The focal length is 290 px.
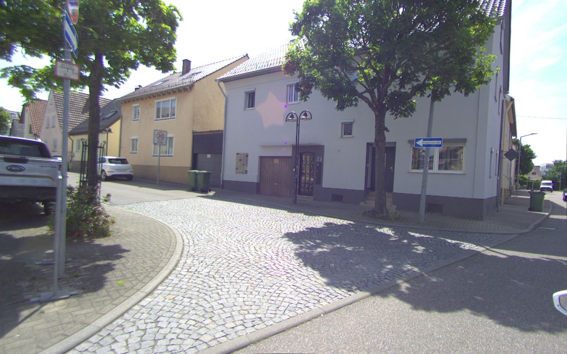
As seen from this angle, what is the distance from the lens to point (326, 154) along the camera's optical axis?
45.3 feet

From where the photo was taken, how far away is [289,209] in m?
10.1

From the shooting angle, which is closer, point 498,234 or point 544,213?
point 498,234

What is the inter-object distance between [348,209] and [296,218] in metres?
2.48

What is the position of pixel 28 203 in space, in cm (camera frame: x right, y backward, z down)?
(-728, -822, 67)

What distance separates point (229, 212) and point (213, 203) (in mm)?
1916

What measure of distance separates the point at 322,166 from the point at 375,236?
7098mm

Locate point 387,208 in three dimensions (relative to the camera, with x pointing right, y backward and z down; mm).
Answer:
(4042, -11547, 1106)

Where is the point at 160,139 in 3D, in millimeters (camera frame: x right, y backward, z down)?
(-7994, -18552, -2423)

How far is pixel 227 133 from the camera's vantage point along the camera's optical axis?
17678mm

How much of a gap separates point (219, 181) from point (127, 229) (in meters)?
11.6

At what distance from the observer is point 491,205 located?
15.4 m

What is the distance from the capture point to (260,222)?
8151 millimetres

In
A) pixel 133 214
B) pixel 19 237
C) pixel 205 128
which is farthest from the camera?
pixel 205 128

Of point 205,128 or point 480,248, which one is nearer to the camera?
point 480,248

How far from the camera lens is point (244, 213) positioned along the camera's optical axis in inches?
368

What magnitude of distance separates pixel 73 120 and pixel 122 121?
14920 mm

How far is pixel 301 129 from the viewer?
14611 millimetres

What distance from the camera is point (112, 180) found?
18438 millimetres

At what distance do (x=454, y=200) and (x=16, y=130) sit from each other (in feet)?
230

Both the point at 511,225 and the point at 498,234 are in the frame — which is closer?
the point at 498,234

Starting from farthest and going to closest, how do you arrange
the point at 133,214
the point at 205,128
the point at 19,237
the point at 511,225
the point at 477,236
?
1. the point at 205,128
2. the point at 511,225
3. the point at 133,214
4. the point at 477,236
5. the point at 19,237

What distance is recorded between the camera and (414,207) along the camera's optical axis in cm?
1148
